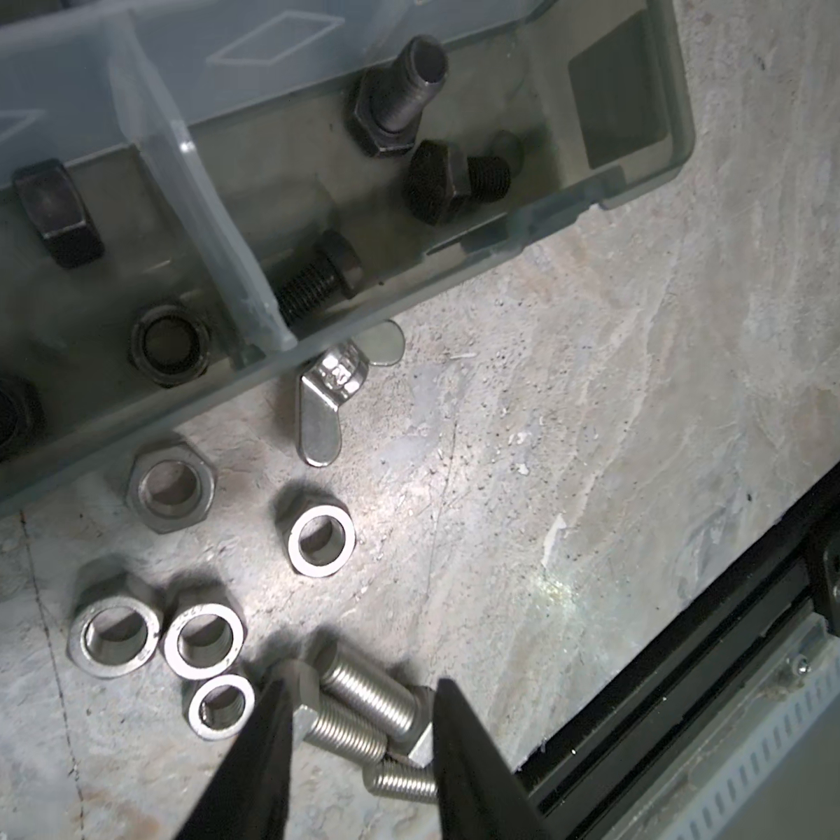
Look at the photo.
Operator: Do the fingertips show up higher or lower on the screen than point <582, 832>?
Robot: higher
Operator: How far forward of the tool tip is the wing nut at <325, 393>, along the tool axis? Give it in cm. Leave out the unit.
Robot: 7.6
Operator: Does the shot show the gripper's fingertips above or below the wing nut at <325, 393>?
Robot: below
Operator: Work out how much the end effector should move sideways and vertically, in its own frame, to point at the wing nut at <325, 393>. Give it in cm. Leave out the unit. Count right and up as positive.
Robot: (-1.0, 3.1)
